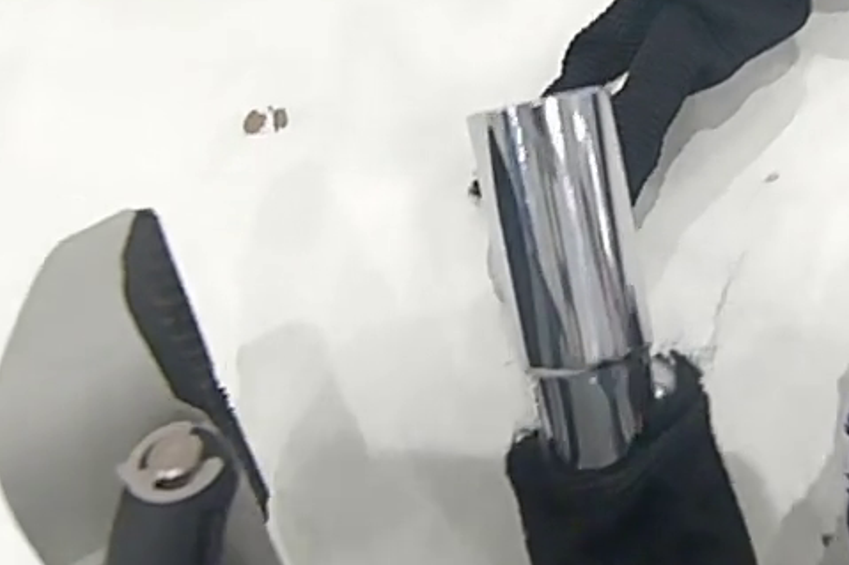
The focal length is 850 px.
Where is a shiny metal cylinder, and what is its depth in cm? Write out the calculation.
Location: (552, 176)
Edges: (540, 99), (601, 466)
Apparent span = sqrt((601 - 540)**2 + (466 - 99)**2) = 372 px
Actual span ~ 4.7 cm
Distance = focal length * actual span / apparent span = 850 * 4.7 / 372 = 10.7 cm
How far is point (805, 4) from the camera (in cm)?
14.0
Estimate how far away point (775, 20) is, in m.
0.137
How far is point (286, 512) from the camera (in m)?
0.139
